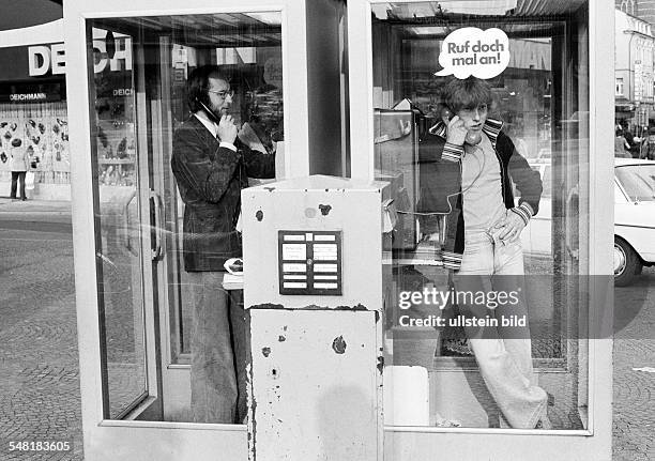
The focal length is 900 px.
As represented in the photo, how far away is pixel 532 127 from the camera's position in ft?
14.0

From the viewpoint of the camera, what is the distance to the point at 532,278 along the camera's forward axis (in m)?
4.16

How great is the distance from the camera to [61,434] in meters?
5.12

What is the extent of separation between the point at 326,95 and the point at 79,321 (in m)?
1.55

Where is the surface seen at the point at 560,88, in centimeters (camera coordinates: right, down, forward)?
(111, -68, 431)

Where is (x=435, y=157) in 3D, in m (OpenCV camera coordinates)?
(0.50, -0.34, 4.16)

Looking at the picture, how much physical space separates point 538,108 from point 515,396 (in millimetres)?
1358

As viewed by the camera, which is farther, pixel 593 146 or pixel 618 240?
pixel 618 240

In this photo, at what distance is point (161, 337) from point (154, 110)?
4.01 feet

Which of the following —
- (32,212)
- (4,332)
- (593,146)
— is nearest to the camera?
(593,146)

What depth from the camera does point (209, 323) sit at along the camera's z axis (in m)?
4.43

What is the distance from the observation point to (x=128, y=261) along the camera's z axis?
179 inches

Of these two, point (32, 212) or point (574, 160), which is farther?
point (32, 212)

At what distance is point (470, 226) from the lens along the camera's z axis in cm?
416

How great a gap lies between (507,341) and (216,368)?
1.42m

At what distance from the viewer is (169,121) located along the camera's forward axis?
4.60 m

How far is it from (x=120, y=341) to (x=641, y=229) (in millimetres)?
6436

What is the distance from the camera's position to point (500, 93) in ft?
13.3

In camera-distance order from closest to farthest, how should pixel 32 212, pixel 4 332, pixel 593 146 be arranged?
1. pixel 593 146
2. pixel 4 332
3. pixel 32 212

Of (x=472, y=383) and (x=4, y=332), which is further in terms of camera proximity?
(x=4, y=332)

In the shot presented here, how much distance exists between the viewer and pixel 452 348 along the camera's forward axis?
4.14 meters

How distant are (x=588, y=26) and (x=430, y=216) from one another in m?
1.07

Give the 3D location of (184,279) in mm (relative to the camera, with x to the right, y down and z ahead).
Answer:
(-755, 260, 4770)
